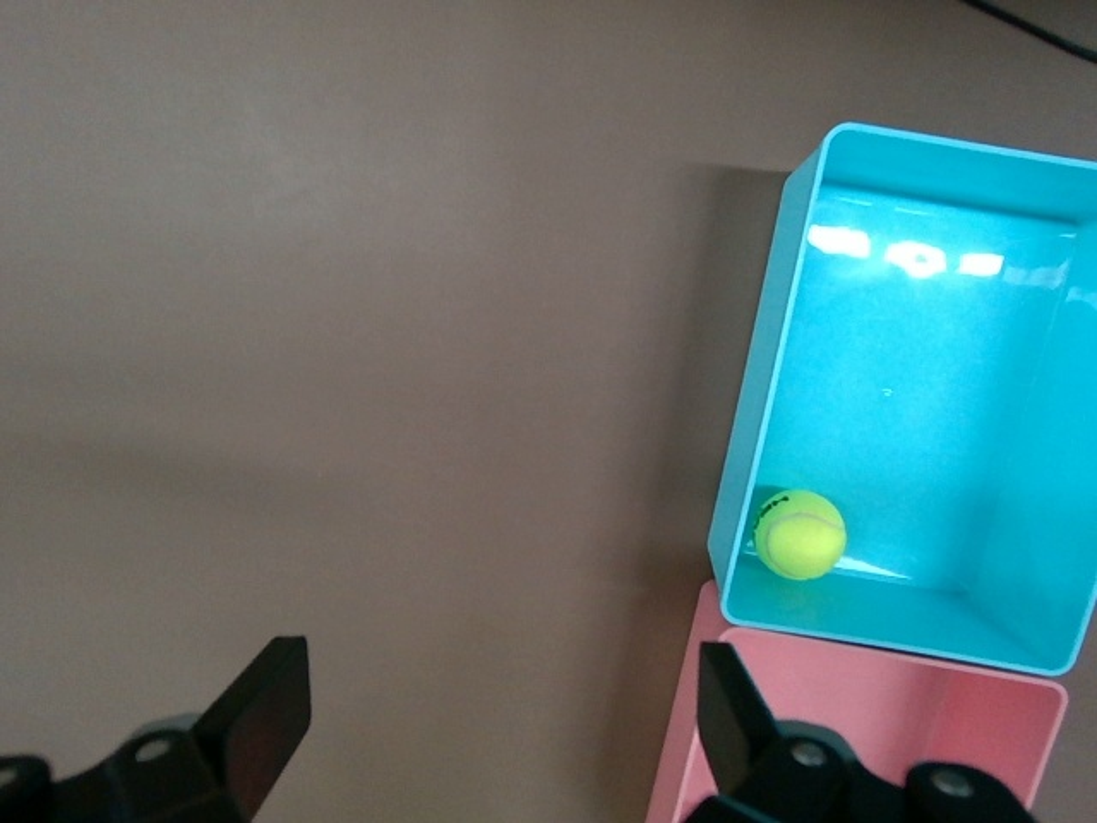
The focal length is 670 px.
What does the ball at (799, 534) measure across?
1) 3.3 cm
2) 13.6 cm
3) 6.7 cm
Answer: 3)
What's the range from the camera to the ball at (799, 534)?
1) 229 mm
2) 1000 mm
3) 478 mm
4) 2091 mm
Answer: 3)
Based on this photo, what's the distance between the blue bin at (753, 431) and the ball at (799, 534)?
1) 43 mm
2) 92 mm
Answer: 2)
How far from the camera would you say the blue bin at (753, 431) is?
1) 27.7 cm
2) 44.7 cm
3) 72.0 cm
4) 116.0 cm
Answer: 2)
